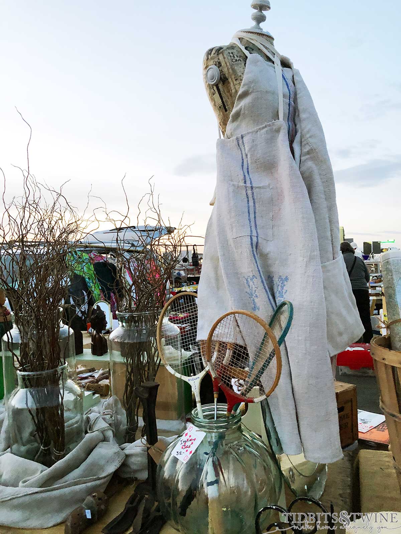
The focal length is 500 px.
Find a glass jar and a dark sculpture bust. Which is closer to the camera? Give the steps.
Glass jar: pixel (138, 371), depth ≈ 160.9 cm
Dark sculpture bust: pixel (98, 332), depth ≈ 277.3 cm
Comparison: 160.9 < 277.3
Answer: glass jar
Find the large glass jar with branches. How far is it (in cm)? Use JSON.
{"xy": [143, 319], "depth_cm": 164.9}
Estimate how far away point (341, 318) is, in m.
1.373
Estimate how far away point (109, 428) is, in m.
1.591
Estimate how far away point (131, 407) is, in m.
1.613
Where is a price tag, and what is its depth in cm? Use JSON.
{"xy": [188, 444], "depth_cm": 117.9}
